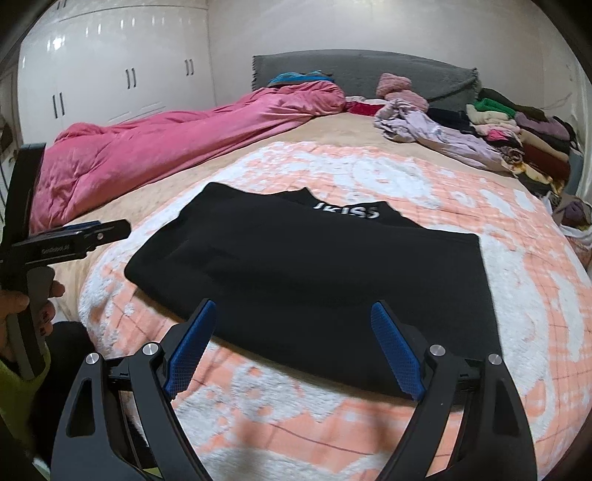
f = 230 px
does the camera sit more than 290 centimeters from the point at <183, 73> no
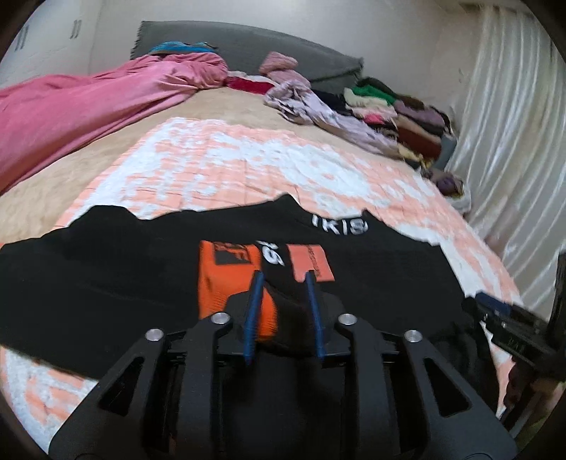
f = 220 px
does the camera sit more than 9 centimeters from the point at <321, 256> yes
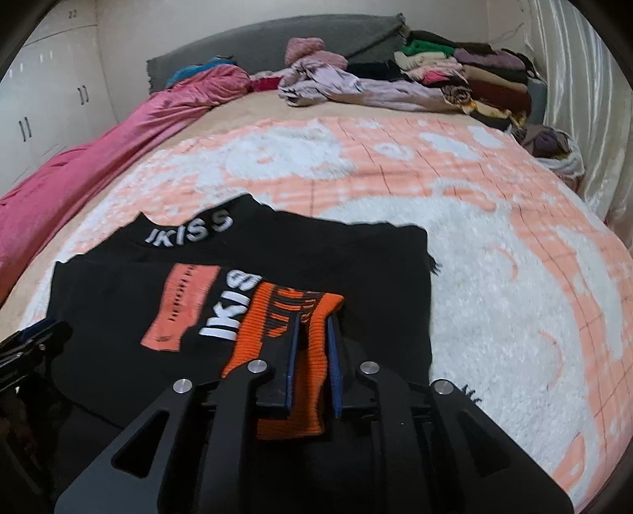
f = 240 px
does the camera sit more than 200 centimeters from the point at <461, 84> no
